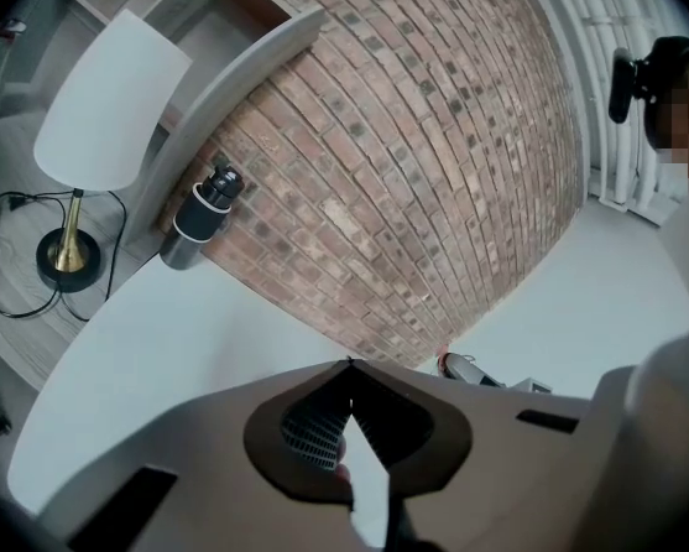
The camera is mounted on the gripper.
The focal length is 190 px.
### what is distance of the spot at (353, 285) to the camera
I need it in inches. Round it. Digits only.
24

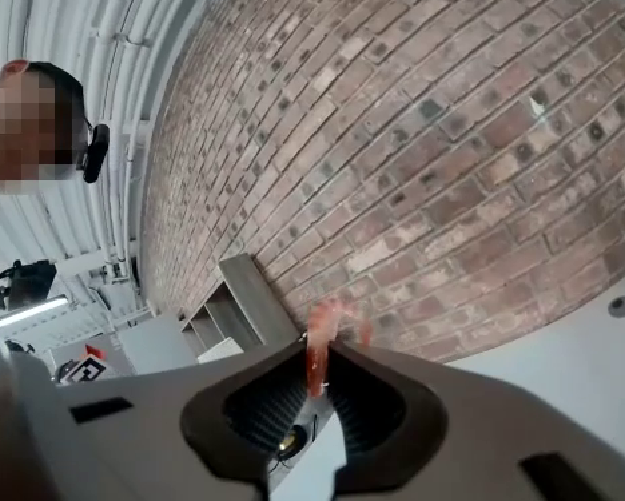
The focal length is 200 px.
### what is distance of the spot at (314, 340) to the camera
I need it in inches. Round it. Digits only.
4

